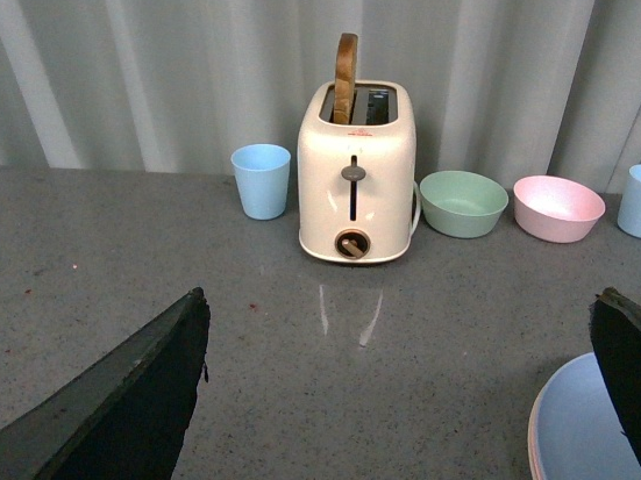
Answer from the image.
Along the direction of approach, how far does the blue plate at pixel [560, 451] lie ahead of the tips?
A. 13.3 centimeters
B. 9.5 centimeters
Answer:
A
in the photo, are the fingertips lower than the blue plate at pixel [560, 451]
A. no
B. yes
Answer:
A
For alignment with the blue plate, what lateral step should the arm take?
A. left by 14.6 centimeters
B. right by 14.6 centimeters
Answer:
B
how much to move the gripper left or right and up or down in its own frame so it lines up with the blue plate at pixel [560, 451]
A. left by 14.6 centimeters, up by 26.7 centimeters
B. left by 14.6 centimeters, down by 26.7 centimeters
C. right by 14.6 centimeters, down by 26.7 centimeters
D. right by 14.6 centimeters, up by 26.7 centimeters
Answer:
C
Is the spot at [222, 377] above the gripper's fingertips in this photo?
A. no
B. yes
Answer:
A
